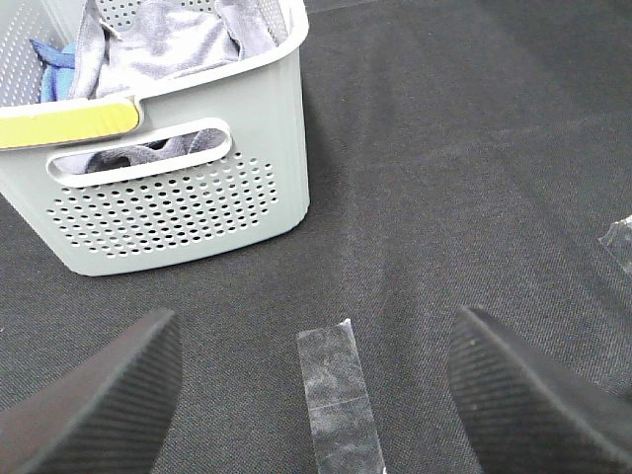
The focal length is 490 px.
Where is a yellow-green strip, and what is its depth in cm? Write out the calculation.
Pixel: (69, 123)
Endpoints: (66, 109), (70, 141)
Size in the image = sqrt((70 - 66)^2 + (141 - 109)^2) = 32 px
Physical size: about 2.0 cm
Distance = focal length * physical size / size in the image = 490 * 2.0 / 32 = 30.6 cm
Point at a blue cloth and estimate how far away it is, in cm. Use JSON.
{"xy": [54, 59], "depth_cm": 51.2}
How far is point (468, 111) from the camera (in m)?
0.551
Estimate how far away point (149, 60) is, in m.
0.508
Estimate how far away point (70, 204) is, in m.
0.358
